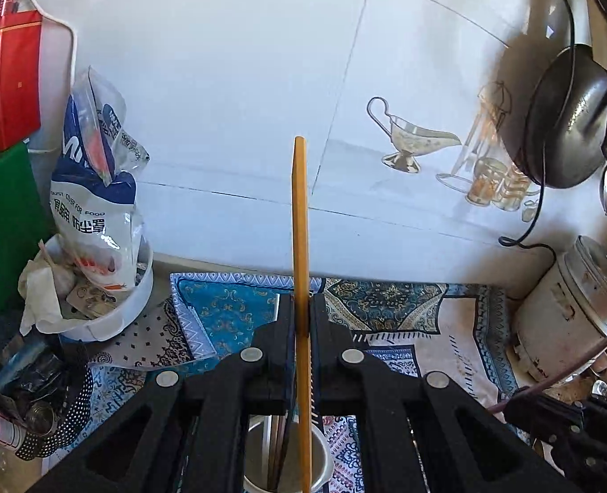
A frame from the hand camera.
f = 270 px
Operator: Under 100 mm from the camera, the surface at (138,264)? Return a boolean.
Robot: False
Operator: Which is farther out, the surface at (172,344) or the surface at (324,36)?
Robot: The surface at (172,344)
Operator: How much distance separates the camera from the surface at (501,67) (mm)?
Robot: 214 mm
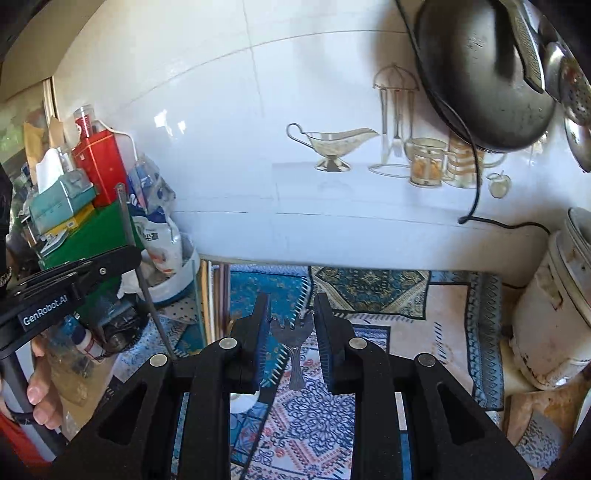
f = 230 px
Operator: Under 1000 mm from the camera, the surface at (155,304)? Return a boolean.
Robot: True
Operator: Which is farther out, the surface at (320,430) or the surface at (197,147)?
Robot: The surface at (197,147)
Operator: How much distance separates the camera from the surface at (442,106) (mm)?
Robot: 182 mm
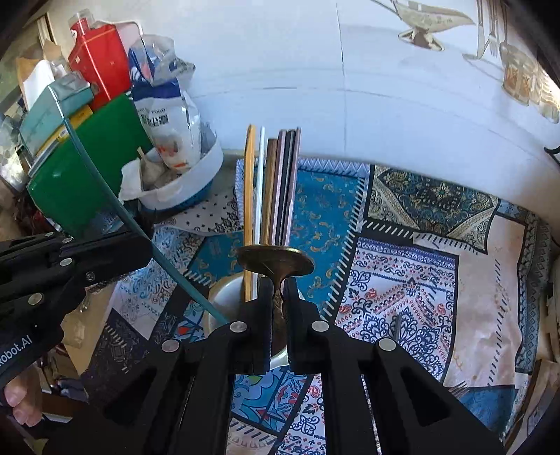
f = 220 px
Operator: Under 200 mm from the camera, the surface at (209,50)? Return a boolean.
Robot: False
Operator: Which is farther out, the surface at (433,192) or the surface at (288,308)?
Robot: The surface at (433,192)
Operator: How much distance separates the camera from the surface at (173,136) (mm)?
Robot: 267 mm
